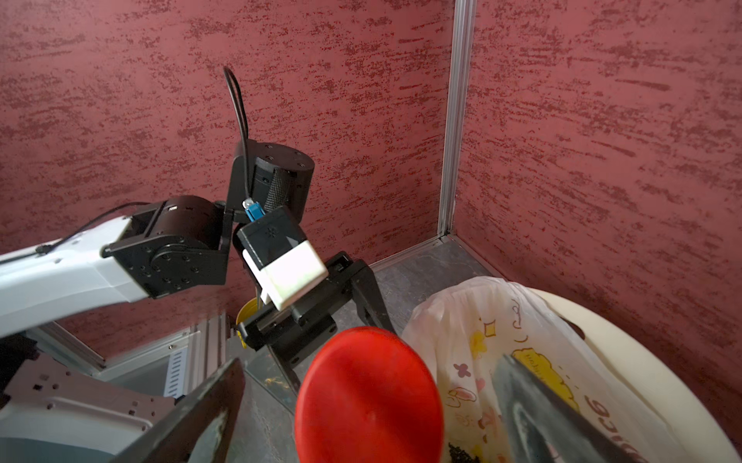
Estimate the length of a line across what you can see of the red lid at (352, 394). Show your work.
True span ≈ 6.0 cm
Edge pixels: (298, 394), (438, 394)
Apparent span = 438 - 298 = 140 px
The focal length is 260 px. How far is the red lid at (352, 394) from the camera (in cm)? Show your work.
Depth = focal length · true span / apparent span = 260 · 6.0 / 140 = 11.1 cm
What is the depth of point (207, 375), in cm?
59.5
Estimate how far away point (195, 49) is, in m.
0.429
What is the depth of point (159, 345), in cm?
66.1
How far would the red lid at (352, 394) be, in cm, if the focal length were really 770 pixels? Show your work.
Depth = focal length · true span / apparent span = 770 · 6.0 / 140 = 33.0 cm
